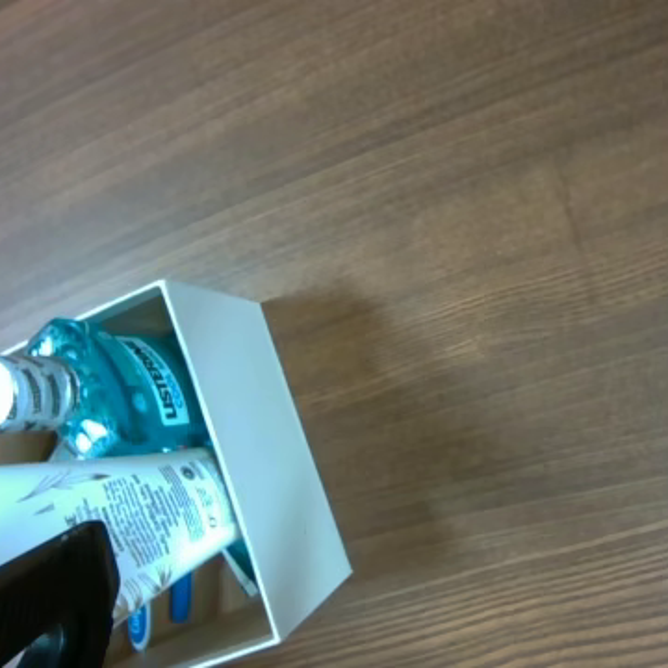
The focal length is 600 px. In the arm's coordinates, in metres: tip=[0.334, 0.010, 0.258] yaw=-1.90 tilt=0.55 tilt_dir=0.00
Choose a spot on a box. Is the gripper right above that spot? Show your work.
Box: pixel (216, 331)
Going straight down, the gripper lands at: (509, 430)
Gap right in the image ≈ -0.155 m
Gap up in the image ≈ 0.055 m
Image right, in the arm's axes = (cos(yaw), sin(yaw)) = (cos(-1.90), sin(-1.90)) = (-0.323, -0.946)
Image up, in the arm's axes = (-sin(yaw), cos(yaw)) = (0.946, -0.323)
Move = gap right · image right + gap up · image up = -0.155 · (-0.323, -0.946) + 0.055 · (0.946, -0.323) = (0.102, 0.129) m
New position = tip + move = (0.334, 0.010) + (0.102, 0.129) = (0.436, 0.139) m
Distance to move = √(0.102² + 0.129²) = 0.164 m
Lined up (within 0.02 m)? 0.164 ≥ 0.02, so no
